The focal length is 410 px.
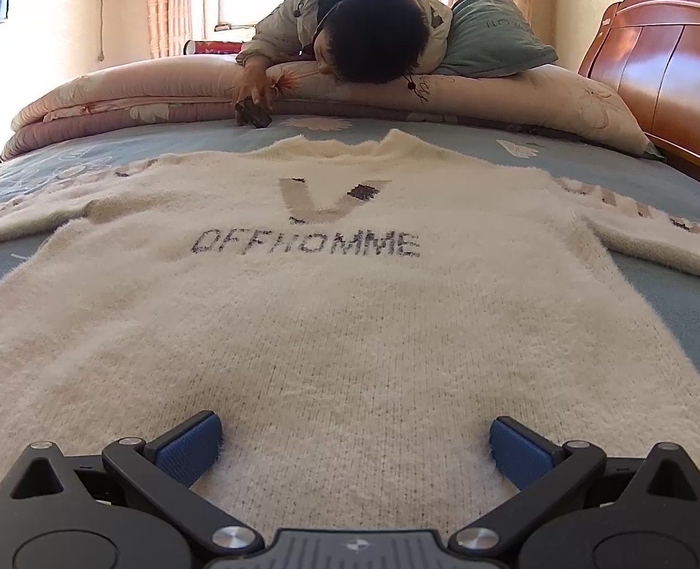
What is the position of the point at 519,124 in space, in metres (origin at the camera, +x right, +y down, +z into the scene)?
(0.402, -0.392, 0.883)

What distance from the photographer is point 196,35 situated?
2.175 meters

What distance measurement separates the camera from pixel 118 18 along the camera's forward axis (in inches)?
79.41

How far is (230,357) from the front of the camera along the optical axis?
0.565 feet

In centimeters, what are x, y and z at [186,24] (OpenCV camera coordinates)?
(-103.8, -168.6, 210.7)

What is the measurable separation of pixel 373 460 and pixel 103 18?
9.755ft

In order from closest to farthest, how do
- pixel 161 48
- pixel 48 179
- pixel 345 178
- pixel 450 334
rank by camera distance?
1. pixel 450 334
2. pixel 345 178
3. pixel 48 179
4. pixel 161 48

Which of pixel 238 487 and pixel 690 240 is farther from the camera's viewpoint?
pixel 690 240

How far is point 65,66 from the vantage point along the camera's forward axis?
171.4 centimetres

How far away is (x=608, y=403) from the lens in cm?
14.6

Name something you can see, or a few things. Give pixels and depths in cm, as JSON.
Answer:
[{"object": "cream sweater", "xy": [350, 330], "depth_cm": 19.1}, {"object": "folded pink quilt", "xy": [139, 97], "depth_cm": 96.4}, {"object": "person", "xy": [372, 36], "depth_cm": 68.0}]

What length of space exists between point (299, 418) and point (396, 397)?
1.51 inches

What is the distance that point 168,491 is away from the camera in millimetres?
66

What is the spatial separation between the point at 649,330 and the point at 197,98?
42.72 inches

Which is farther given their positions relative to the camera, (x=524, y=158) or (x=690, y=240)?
(x=524, y=158)

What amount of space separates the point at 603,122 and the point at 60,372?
1.089 metres

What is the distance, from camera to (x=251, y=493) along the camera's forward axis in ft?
0.386

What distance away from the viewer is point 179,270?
242 mm
